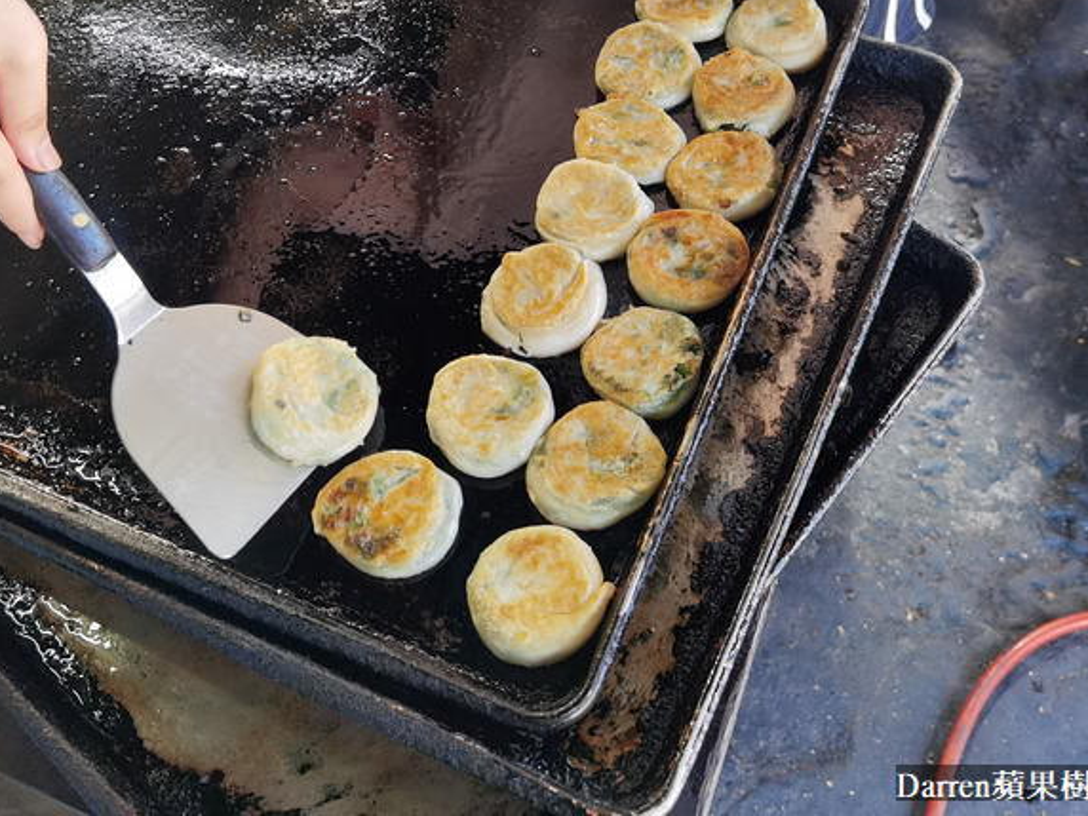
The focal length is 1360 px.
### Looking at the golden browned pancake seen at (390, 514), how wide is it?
2.7 inches

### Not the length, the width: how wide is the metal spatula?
3.7 inches

